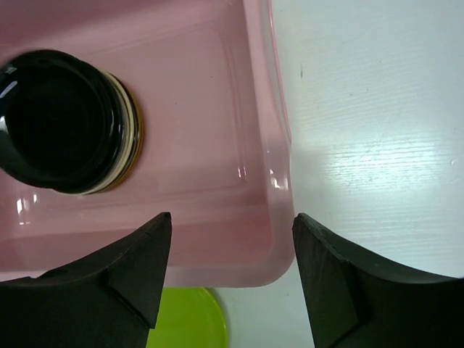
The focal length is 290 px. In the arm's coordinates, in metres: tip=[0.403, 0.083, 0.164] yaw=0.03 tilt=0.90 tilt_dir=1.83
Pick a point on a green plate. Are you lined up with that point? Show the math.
Green plate: at (191, 322)
Spot straight below the gripper: (277, 199)
Offset right in the image ≈ -0.102 m
Offset up in the image ≈ -0.147 m
Image right, in the arm's axes = (cos(yaw), sin(yaw)) = (cos(0.03), sin(0.03)) = (1.000, 0.030)
Image up, in the arm's axes = (-sin(yaw), cos(yaw)) = (-0.030, 1.000)
Move = offset right * image right + offset up * image up = -0.102 * (1.000, 0.030) + (-0.147) * (-0.030, 1.000) = (-0.098, -0.150) m
Target = tip + move = (0.403, 0.083) + (-0.098, -0.150) = (0.305, -0.067) m
Distance to move = sqrt((-0.098)^2 + (-0.150)^2) = 0.179 m
Lined up (within 0.02 m)? 0.179 >= 0.02, so no
